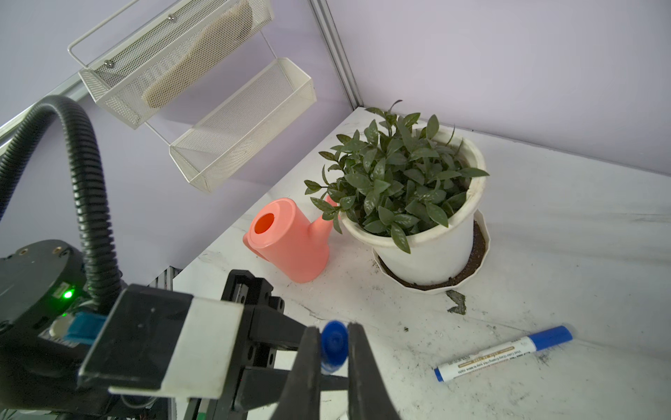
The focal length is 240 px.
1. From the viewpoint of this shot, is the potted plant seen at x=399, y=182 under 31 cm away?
yes
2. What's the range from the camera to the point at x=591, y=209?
about 29.6 cm
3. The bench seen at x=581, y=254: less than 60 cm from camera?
yes
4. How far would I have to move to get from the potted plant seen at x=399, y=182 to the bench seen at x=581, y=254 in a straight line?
about 24.3 cm
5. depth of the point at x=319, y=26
about 62.1 cm
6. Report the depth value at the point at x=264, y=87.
about 57.9 cm
